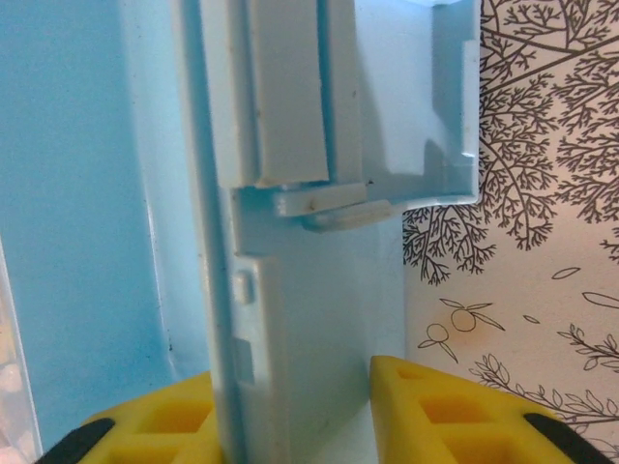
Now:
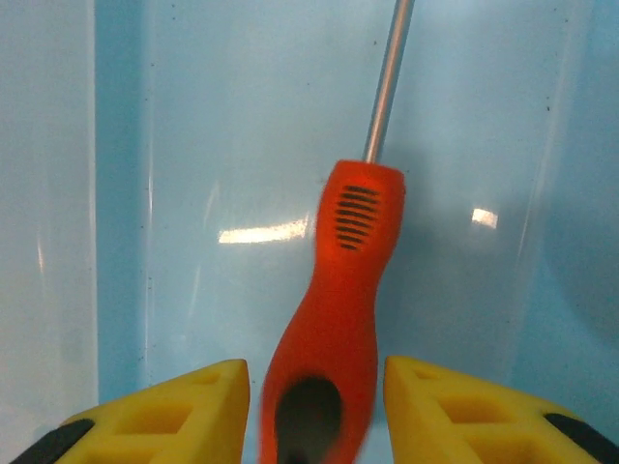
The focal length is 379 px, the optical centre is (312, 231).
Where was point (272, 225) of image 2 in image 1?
hidden
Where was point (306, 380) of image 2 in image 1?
moved
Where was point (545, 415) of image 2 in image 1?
on the gripper
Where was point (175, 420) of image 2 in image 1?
on the gripper
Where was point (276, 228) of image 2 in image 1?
hidden
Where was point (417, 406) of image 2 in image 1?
on the gripper
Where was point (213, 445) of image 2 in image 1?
on the gripper
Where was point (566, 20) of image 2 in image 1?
out of view
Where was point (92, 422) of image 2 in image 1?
on the gripper
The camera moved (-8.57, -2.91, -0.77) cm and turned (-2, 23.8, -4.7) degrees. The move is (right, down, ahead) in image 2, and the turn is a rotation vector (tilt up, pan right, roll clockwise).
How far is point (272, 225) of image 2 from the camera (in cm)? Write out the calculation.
Same point in image 1: hidden, so can't triangulate
Estimated depth ≈ 13.7 cm
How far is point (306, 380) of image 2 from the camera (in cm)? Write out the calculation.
Same point in image 1: it moved, so can't triangulate
Estimated depth ≈ 8.8 cm
